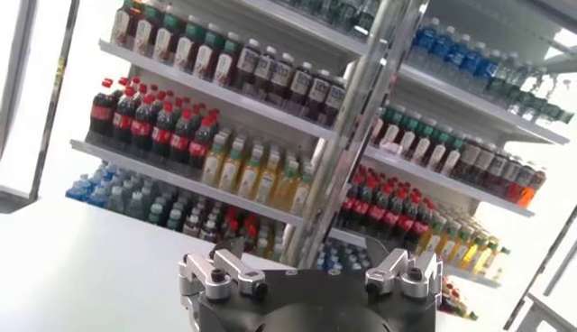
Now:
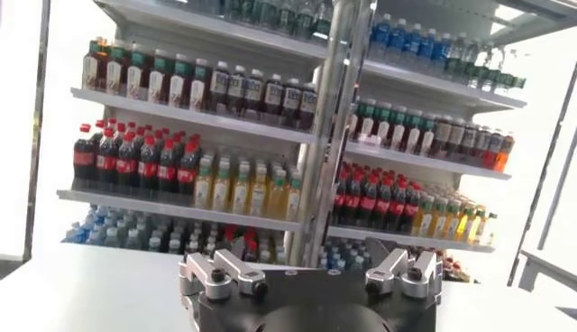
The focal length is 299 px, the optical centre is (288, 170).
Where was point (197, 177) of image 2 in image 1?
[209, 152]
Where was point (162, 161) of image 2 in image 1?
[177, 129]
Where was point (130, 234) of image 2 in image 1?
[134, 196]
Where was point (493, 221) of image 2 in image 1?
[504, 256]
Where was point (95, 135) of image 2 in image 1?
[115, 92]
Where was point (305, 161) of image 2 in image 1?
[320, 156]
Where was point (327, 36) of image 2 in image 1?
[368, 32]
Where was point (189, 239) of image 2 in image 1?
[191, 212]
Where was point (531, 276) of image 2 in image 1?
[533, 323]
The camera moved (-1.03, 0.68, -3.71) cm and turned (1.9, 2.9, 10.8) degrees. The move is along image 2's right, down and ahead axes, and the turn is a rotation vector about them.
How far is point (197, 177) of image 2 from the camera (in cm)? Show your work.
Same point in image 1: (209, 152)
Lens distortion: small
Without the rotation = (209, 152) rotated by (-1.9, -2.9, -10.8) degrees = (192, 178)
Shift in x = 192 - 197 = -5 px, too small to triangulate
Depth ~ 113.4 cm
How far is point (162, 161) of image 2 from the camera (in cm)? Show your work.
Same point in image 1: (177, 129)
Lens distortion: small
Without the rotation = (177, 129) rotated by (-1.9, -2.9, -10.8) degrees = (155, 162)
Shift in x = 155 - 162 = -7 px, too small to triangulate
Depth ~ 109.0 cm
